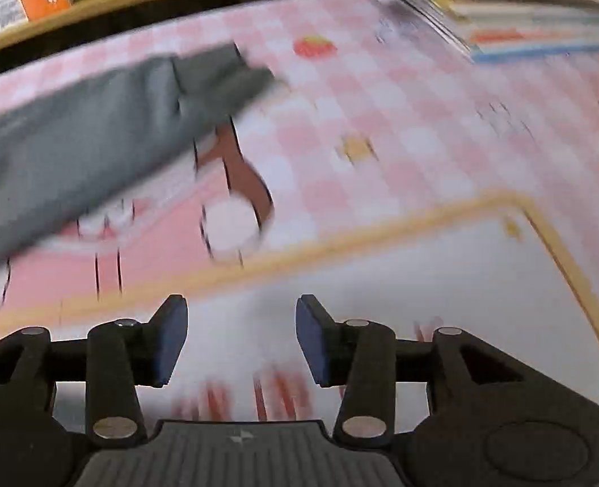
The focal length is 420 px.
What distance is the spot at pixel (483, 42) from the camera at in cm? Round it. 32 centimetres
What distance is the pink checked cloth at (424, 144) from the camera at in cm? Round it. 27 centimetres
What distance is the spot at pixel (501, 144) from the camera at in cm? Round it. 27 centimetres
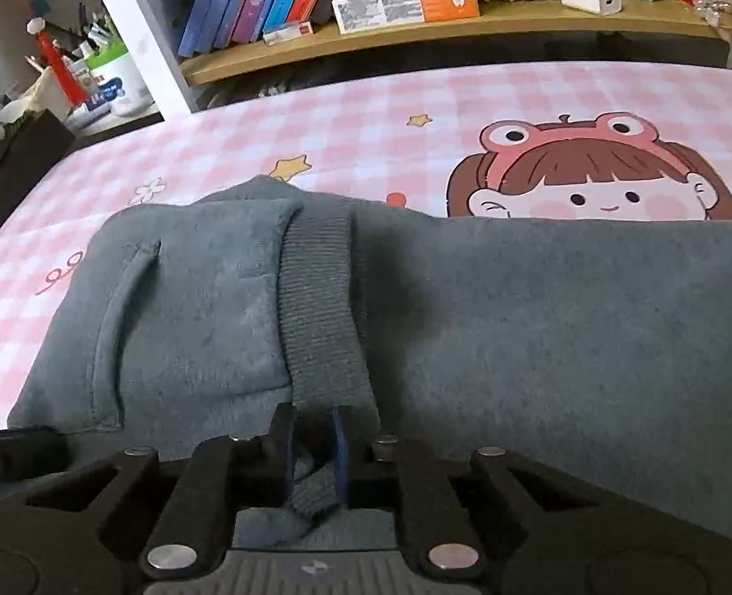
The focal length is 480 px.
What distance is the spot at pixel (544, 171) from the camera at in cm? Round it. 29 centimetres
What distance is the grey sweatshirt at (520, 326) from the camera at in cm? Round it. 19 centimetres
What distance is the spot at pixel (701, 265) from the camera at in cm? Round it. 18 centimetres
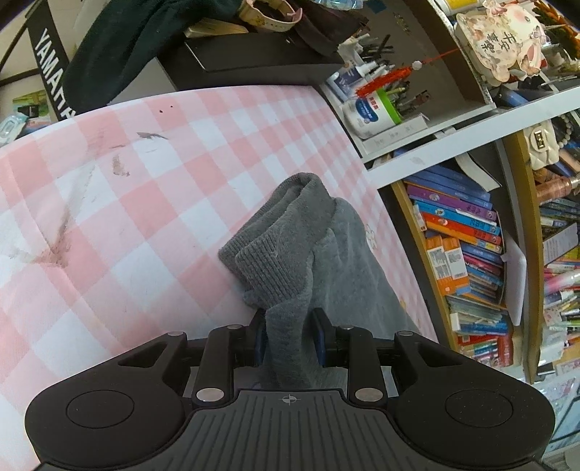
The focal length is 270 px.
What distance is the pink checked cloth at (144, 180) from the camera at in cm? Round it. 13 centimetres
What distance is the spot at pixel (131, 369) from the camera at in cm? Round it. 6 centimetres
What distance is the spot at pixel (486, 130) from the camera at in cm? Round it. 35 centimetres
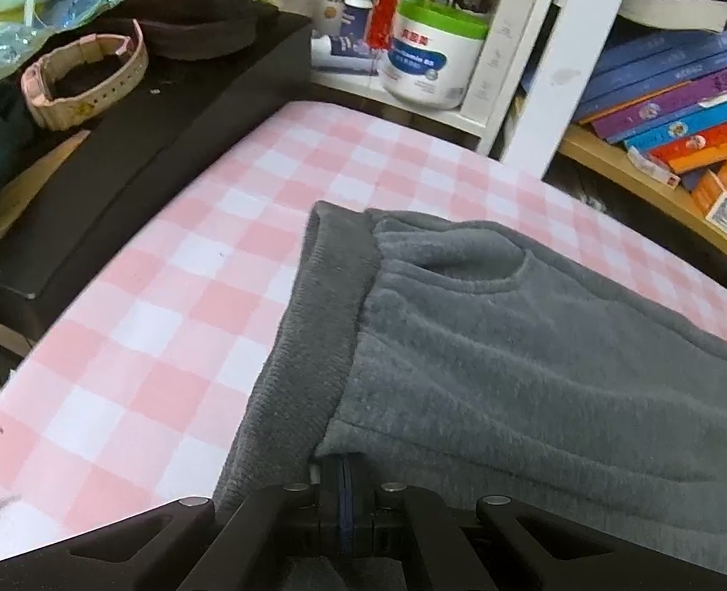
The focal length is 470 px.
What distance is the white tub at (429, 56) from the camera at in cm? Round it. 40 centimetres
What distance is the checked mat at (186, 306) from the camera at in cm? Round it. 20 centimetres
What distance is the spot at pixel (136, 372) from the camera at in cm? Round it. 17 centimetres
